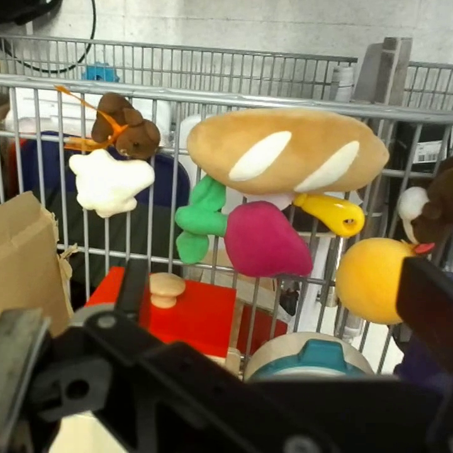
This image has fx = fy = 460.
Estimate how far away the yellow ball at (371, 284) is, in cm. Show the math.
Real size ≈ 6.3 cm
Edges: (365, 319), (381, 237)
Size in pixels = √((381 - 365)² + (319 - 237)²) = 84 px
Distance = focal length · real size / size in pixels = 460 · 6.3 / 84 = 34.5 cm
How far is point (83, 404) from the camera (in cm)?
11.6
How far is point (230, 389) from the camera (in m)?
0.085
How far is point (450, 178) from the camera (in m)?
0.313
